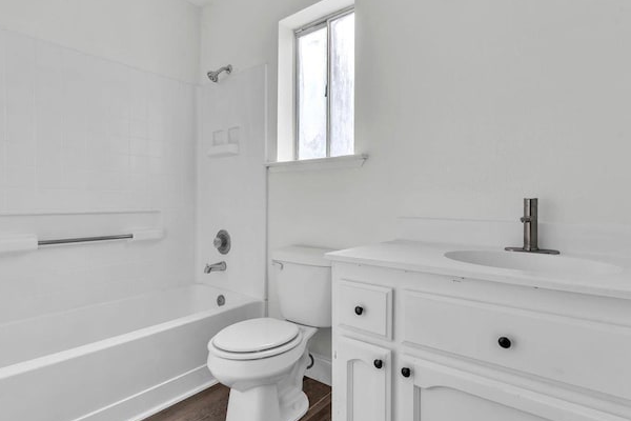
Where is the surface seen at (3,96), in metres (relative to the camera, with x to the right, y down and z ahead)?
(-1.55, -0.57, 1.73)

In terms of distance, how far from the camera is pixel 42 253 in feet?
6.10

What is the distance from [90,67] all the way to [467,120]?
82.3 inches

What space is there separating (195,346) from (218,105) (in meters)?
1.58

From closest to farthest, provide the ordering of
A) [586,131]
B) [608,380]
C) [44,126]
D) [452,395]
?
[608,380] → [452,395] → [586,131] → [44,126]

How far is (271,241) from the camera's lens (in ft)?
6.87

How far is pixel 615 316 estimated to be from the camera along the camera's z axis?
0.69 m

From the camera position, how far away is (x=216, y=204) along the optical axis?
2.45 meters

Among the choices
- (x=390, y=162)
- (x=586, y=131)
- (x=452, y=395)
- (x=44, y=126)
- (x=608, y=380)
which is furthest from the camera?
(x=44, y=126)

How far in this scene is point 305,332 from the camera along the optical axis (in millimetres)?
1633

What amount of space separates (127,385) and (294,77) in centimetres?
188

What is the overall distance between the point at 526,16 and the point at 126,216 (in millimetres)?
2329

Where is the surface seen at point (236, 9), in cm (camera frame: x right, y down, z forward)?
(-53, -133, 229)

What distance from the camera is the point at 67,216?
1.96 metres

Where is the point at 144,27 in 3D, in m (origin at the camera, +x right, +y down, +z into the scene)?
(-1.12, -1.19, 2.26)

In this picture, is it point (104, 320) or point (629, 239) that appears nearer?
point (629, 239)

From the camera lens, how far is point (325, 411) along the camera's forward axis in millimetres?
1600

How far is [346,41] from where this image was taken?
1.92m

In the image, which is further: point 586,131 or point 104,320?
point 104,320

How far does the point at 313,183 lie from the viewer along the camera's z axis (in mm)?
1861

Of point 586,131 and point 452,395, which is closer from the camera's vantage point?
point 452,395

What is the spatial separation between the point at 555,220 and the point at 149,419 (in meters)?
1.90

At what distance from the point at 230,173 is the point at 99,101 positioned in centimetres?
86
